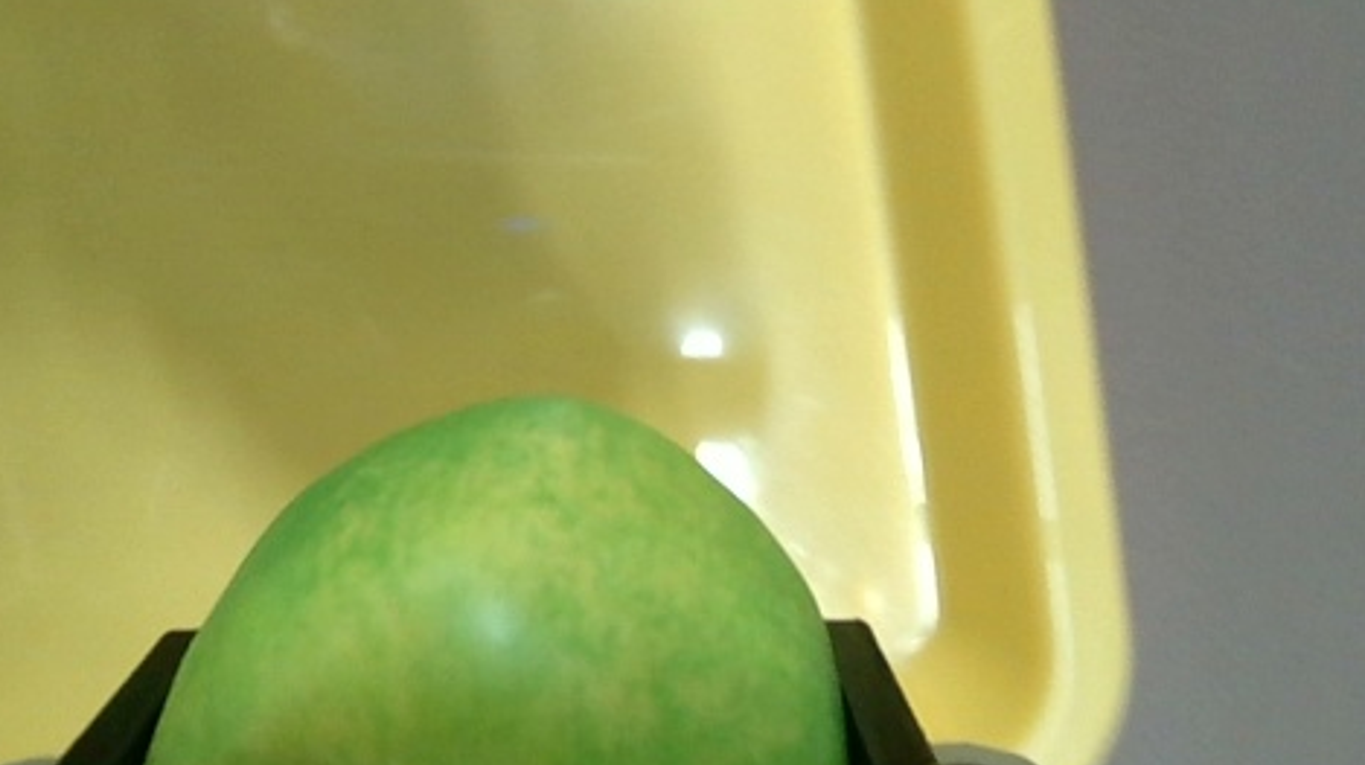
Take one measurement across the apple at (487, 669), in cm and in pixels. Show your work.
Actual size ≈ 6.8 cm
Endpoints: (181, 669), (833, 669)
Size in pixels = 833 − 181 = 652 px
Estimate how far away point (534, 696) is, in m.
0.103
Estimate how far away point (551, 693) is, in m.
0.103
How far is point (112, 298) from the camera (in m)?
0.211
